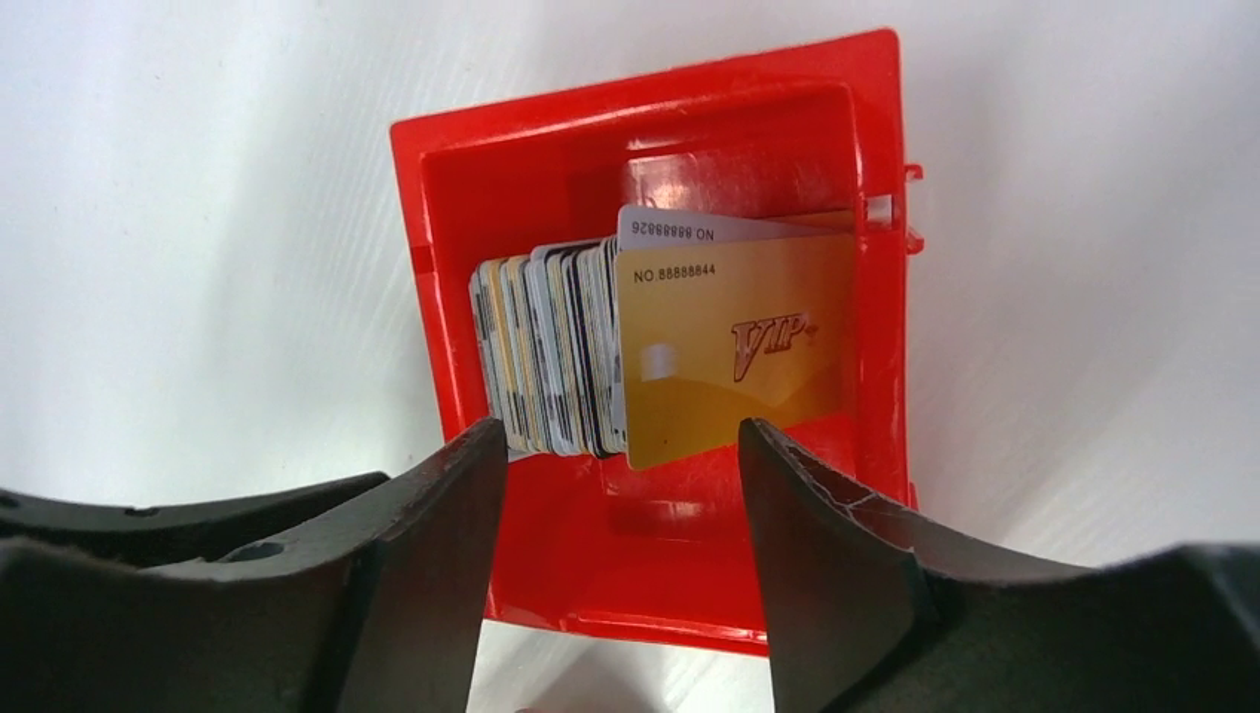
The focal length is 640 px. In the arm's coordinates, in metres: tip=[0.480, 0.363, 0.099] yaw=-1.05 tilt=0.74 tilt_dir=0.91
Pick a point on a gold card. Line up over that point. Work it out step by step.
Gold card: at (737, 308)
Spot straight below the gripper: (620, 430)
Offset right in the image ≈ 0.024 m
Offset up in the image ≈ 0.028 m
Image right, in the arm's axes = (cos(yaw), sin(yaw)) = (cos(-1.05), sin(-1.05)) = (0.498, -0.867)
Image up, in the arm's axes = (-sin(yaw), cos(yaw)) = (0.867, 0.498)
Move = offset right × image right + offset up × image up = 0.024 × (0.498, -0.867) + 0.028 × (0.867, 0.498) = (0.036, -0.007) m
Target = tip + move = (0.480, 0.363) + (0.036, -0.007) = (0.516, 0.356) m
Distance to move = √(0.036² + (-0.007)²) = 0.037 m
Lined up before the move (within 0.02 m)? 0.037 ≥ 0.02, so no
